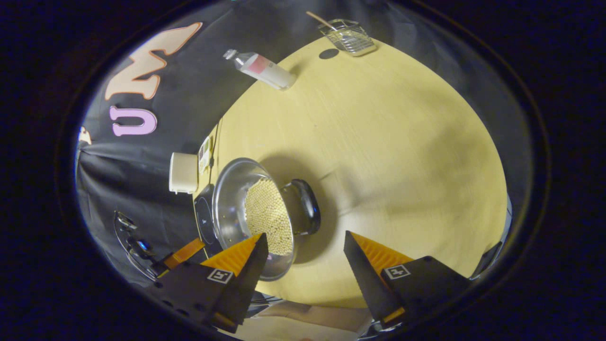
How do the spot at (249, 278) and the spot at (233, 72) compare, which is closer to the camera?
A: the spot at (233, 72) B: the spot at (249, 278)
=> B
What distance is the spot at (378, 203) from the camera at?
A: 191mm B: 101mm C: 28mm D: 54mm
=> A
the spot at (380, 200) vs the spot at (363, 240), which is further away
A: the spot at (363, 240) B: the spot at (380, 200)
=> B
i need the depth for the spot at (363, 163)
A: 212mm B: 299mm
=> A
